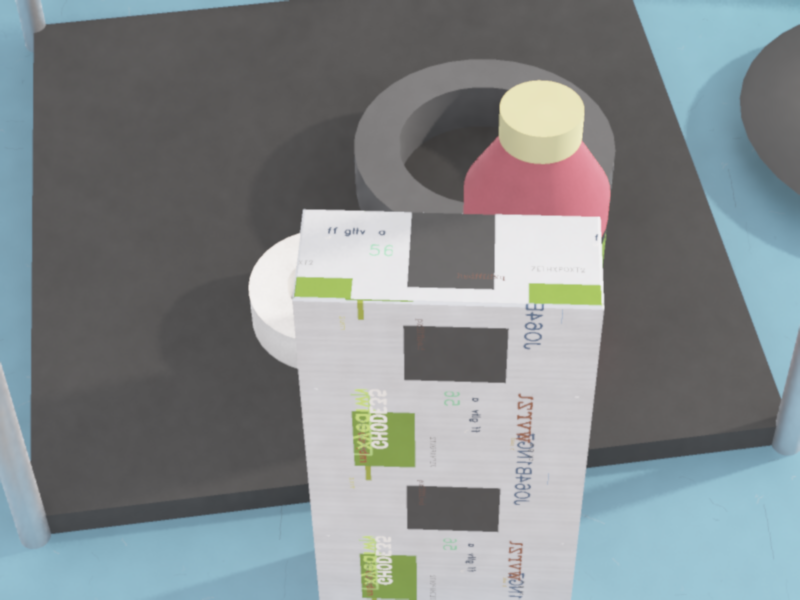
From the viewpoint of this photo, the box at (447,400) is 20.6 inches away.
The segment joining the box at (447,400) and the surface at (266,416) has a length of 6.8 inches.
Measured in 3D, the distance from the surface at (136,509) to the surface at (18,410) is 3.2 inches.
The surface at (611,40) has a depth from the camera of 32.8 inches.
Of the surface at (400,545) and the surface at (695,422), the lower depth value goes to the surface at (400,545).
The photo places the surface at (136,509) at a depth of 25.7 inches.
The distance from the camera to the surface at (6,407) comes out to 23.3 inches.
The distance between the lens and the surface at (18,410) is 27.5 inches.
